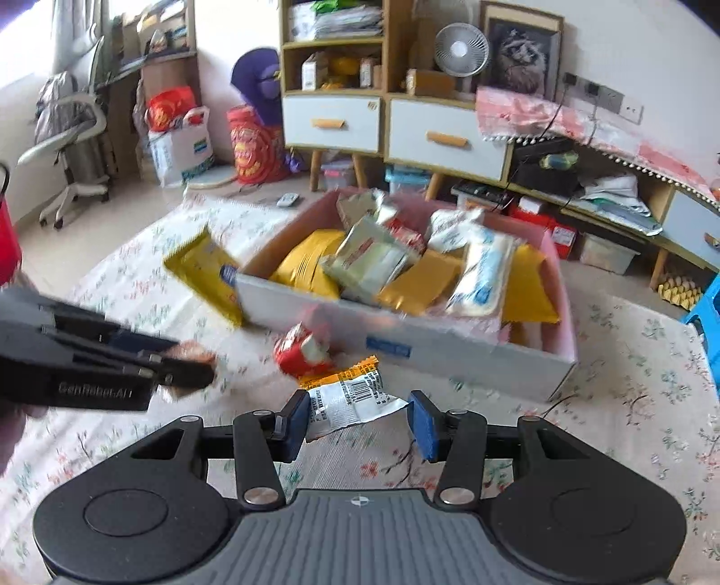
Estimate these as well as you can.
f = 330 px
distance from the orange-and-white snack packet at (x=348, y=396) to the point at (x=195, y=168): 1716 millimeters
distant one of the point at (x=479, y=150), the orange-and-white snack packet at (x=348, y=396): the point at (x=479, y=150)
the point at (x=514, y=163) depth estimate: 830 millimeters
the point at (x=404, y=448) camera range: 194 millimeters
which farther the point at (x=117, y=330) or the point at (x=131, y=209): the point at (x=131, y=209)
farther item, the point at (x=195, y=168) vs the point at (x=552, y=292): the point at (x=195, y=168)
